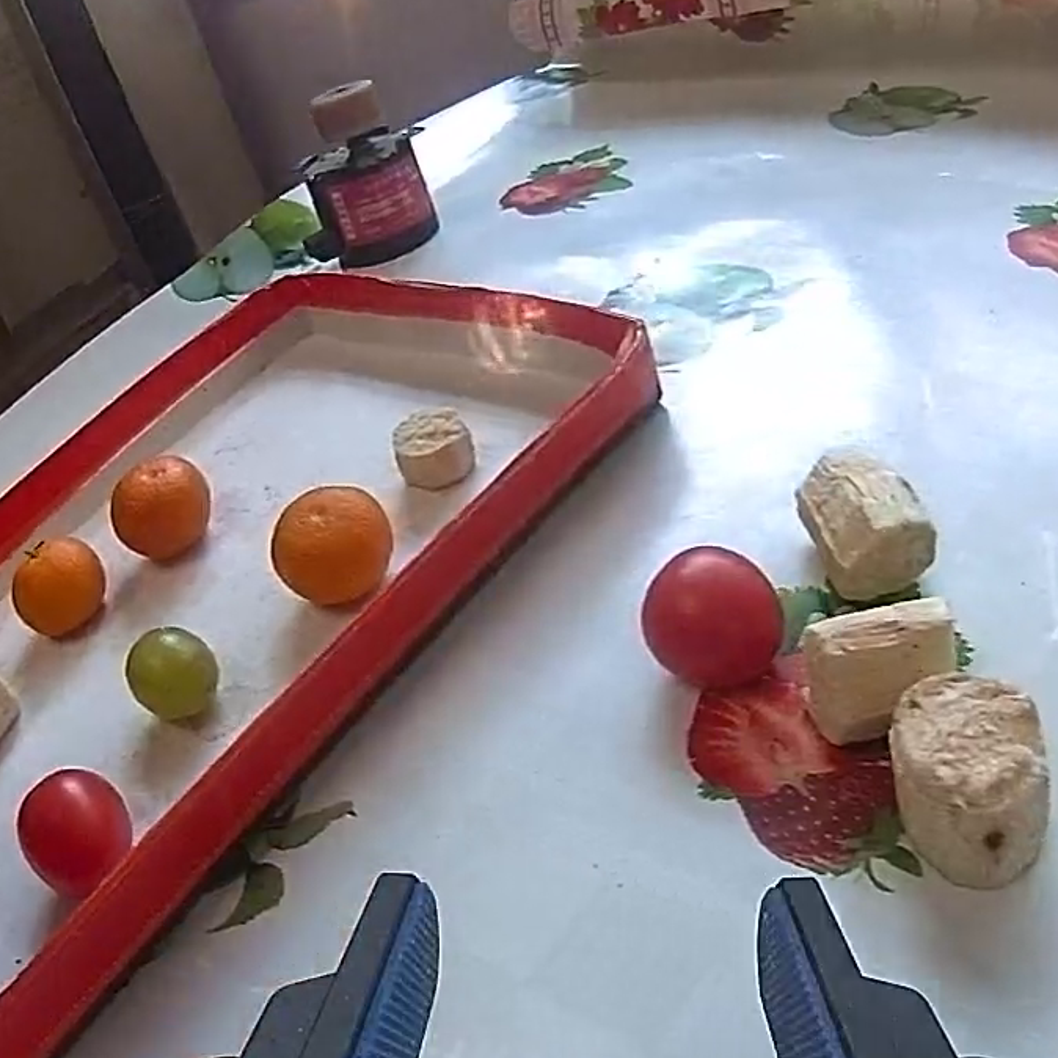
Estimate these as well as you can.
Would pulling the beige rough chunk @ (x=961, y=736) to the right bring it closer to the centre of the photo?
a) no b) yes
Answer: a)
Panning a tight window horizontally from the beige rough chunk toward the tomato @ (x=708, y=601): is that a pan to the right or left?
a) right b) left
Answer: b)
